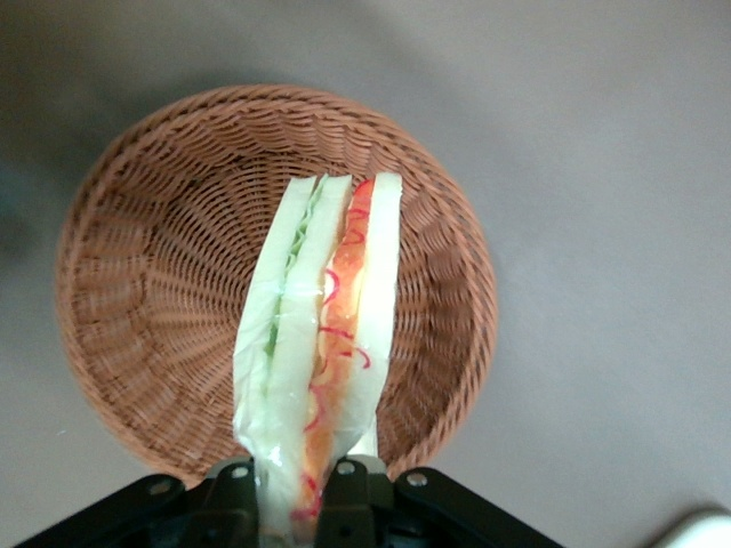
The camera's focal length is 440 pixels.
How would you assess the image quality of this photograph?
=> The image is somewhat soft and grainy, with darker shading toward the upper left corner.
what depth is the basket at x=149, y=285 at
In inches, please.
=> 13.0 inches.
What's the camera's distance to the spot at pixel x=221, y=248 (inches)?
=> 12.7 inches.
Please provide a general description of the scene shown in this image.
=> A sandwich in clear wrapping is positioned over a round, brown woven basket resting on a plain grey surface. The dark jaws of a gripper are visible at the bottom edge, at the lower end of the wrapped item. A small part of a white object appears in the lower right corner.
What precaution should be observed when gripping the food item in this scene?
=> It should be held with gentle pressure so that the soft bread and its filling are not crushed.
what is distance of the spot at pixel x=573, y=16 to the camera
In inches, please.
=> 11.6 inches.
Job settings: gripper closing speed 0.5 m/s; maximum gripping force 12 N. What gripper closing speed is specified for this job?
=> 0.5 m/s
